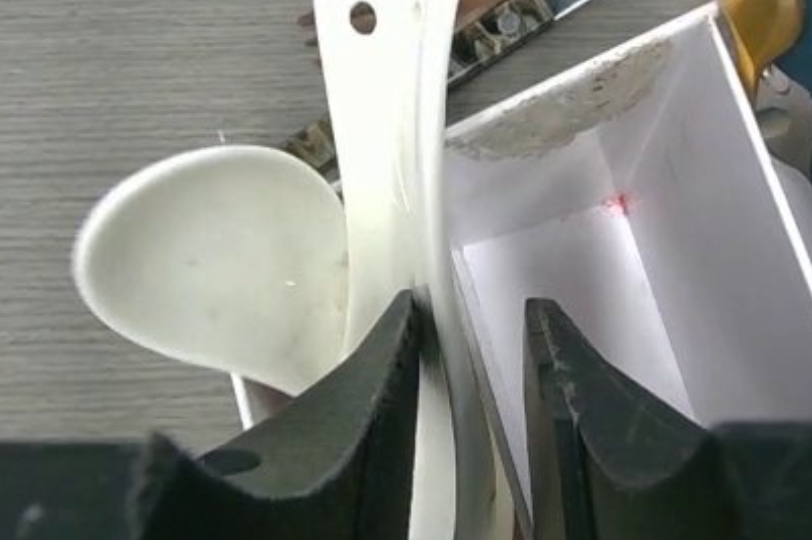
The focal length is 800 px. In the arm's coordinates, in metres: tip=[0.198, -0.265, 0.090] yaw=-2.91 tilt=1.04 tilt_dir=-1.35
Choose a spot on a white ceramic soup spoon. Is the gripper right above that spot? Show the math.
White ceramic soup spoon: pixel (391, 118)
Where the gripper would land: (480, 320)
Error right in the picture: about -0.016 m
Error up in the picture: about 0.036 m
Picture right, in the arm's axes = (cos(yaw), sin(yaw)) = (cos(-2.91), sin(-2.91)) = (-0.973, -0.230)
Picture up, in the arm's axes = (-sin(yaw), cos(yaw)) = (0.230, -0.973)
Move = error right * picture right + error up * picture up = -0.016 * (-0.973, -0.230) + 0.036 * (0.230, -0.973) = (0.024, -0.031) m
New position = tip + move = (0.198, -0.265) + (0.024, -0.031) = (0.222, -0.296) m
Distance to move = sqrt(0.024^2 + (-0.031)^2) = 0.039 m
Lined up (within 0.02 m)? 0.039 >= 0.02, so no
